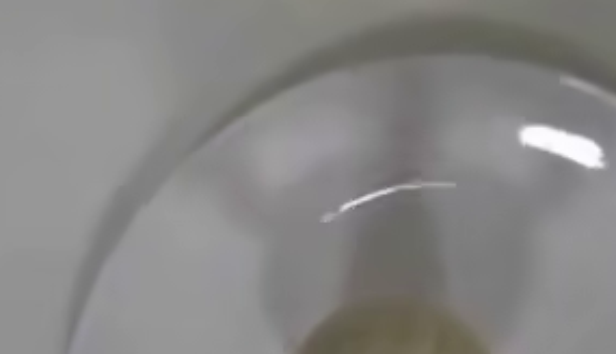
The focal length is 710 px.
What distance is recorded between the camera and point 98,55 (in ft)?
1.012

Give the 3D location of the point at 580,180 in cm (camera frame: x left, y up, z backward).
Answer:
(-11.6, -0.1, -29.3)

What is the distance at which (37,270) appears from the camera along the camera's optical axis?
30.2 centimetres

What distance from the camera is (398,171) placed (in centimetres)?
29.1

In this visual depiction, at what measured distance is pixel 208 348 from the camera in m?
0.292

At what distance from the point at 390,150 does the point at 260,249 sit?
2.62 inches

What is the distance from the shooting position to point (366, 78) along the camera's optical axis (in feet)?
0.912

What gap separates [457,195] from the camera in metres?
0.295

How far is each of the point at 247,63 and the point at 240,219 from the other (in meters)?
0.068

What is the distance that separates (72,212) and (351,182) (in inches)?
4.62

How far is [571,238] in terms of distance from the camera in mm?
298

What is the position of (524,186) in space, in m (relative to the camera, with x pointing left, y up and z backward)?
(-0.092, -0.004, -0.294)

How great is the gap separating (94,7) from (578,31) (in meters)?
0.207

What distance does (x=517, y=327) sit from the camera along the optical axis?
0.976ft

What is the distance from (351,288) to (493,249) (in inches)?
2.50

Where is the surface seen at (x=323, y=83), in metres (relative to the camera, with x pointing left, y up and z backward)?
(-0.006, 0.036, -0.279)

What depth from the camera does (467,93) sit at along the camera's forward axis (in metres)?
0.278
